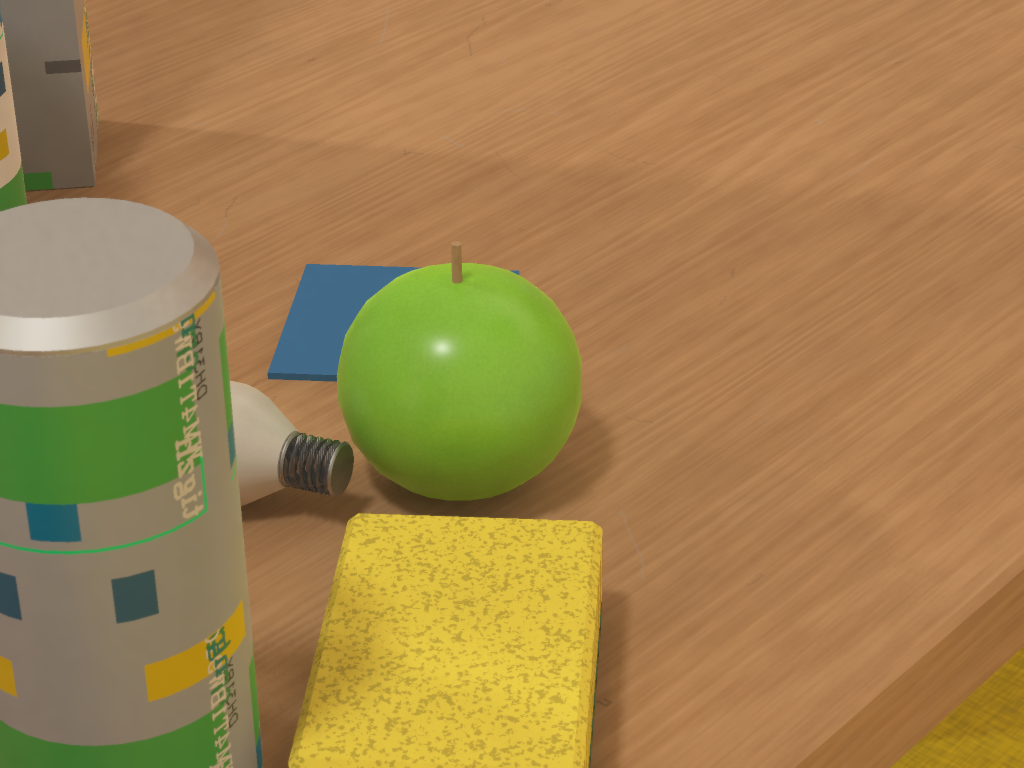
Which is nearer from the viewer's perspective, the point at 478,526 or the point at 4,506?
the point at 4,506

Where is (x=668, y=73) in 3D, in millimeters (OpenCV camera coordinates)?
(54, -108, 803)

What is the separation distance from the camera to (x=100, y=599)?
1.344 ft

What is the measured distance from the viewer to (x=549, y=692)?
46.9 centimetres

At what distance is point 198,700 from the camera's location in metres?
0.431

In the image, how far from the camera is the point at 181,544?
0.412 m

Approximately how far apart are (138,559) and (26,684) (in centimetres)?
3.6

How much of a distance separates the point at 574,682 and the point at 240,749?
7.0cm

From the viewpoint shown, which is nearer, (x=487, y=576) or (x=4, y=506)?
(x=4, y=506)

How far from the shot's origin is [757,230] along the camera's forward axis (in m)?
0.700

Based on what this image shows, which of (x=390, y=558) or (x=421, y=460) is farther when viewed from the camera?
(x=421, y=460)

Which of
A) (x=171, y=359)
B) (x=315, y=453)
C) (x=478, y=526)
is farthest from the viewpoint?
(x=315, y=453)

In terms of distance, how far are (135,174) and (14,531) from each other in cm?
35.0

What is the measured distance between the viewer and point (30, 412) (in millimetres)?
389

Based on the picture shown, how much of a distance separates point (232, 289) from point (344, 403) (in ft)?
0.402

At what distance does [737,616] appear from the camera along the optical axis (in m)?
0.534

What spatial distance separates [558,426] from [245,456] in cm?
7.6

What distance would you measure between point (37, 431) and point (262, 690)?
138mm

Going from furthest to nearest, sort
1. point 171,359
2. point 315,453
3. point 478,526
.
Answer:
1. point 315,453
2. point 478,526
3. point 171,359

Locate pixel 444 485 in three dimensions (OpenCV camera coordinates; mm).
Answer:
(-16, 24, 556)

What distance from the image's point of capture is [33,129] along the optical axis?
0.719 metres

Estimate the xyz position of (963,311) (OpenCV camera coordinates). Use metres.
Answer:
(0.128, -0.021, 0.656)

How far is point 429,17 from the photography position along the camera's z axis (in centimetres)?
85.0
